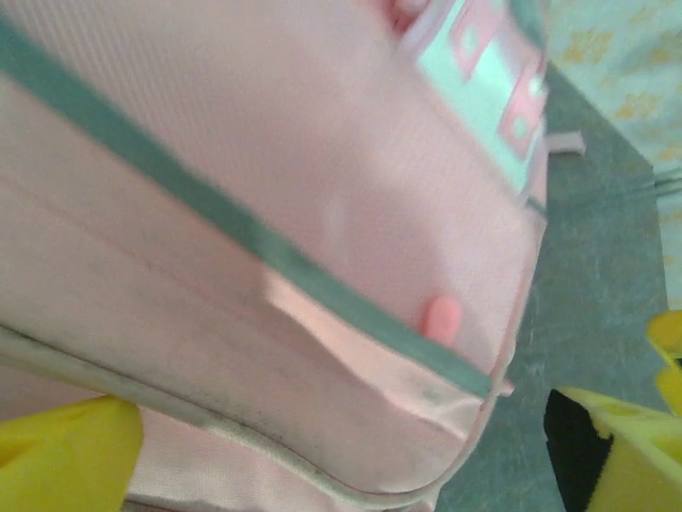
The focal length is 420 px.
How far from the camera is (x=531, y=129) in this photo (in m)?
0.234

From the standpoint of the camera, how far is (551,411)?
0.304 ft

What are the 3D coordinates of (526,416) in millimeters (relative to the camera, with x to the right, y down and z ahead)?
(161, 135, 351)

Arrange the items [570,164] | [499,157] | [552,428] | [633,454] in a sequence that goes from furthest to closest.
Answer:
1. [570,164]
2. [499,157]
3. [552,428]
4. [633,454]

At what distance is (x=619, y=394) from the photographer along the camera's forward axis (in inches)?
18.09

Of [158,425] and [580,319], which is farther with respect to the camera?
[580,319]

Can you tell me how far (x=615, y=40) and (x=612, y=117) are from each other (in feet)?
0.474

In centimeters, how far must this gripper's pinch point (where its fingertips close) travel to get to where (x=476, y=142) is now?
15.1

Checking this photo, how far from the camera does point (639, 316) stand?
53.2 centimetres

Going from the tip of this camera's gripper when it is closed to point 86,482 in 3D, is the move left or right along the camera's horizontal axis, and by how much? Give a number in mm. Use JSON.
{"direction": "left", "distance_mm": 48}

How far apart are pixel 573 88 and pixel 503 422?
0.440 metres

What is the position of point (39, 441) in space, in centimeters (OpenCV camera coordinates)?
(-5.1, 3.2, 7.2)

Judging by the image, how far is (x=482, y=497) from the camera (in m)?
0.302

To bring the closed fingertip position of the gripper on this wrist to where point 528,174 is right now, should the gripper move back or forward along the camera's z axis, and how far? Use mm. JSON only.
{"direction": "forward", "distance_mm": 139}

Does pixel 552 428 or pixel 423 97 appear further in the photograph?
pixel 423 97

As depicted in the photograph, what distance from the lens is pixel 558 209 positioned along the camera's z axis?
0.451 m

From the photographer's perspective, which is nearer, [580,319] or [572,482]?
[572,482]

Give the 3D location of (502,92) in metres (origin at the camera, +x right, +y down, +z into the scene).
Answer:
(0.088, -0.087, 0.220)

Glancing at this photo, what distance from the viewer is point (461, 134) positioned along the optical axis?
0.617ft

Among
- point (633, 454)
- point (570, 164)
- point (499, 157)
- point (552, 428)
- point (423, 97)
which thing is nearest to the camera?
point (633, 454)

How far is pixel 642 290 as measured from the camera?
55.1 cm

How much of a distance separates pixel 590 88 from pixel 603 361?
1.142 ft

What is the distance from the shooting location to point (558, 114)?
0.494 metres

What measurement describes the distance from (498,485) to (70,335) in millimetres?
327

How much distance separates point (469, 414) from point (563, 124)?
455mm

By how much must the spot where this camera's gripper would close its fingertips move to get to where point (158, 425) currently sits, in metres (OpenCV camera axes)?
(-0.046, 0.008, 0.011)

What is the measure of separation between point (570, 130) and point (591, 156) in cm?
5.5
